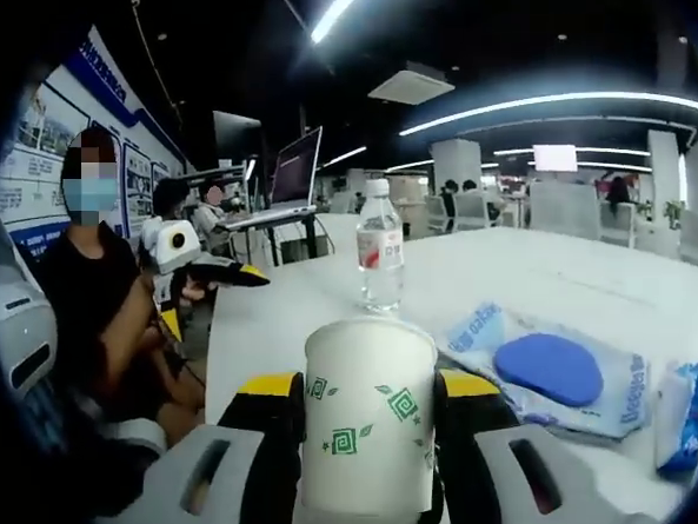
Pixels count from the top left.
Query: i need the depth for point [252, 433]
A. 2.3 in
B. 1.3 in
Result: A.
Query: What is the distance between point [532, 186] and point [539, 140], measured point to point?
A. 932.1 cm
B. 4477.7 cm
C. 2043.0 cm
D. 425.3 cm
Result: D.
